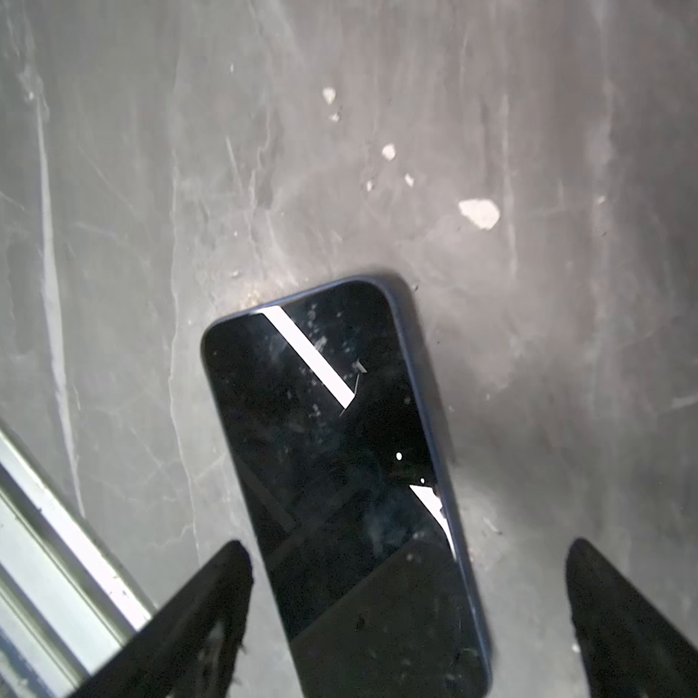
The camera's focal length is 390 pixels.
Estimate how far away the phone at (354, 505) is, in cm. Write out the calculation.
True span ≈ 7.4 cm
Endpoints: (256, 535), (446, 478)
Apparent span = √((446 - 256)² + (535 - 478)²) = 198 px
Distance = focal length · true span / apparent span = 390 · 7.4 / 198 = 14.6 cm
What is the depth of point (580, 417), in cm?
13.2
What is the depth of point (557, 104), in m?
0.125
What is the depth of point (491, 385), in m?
0.134
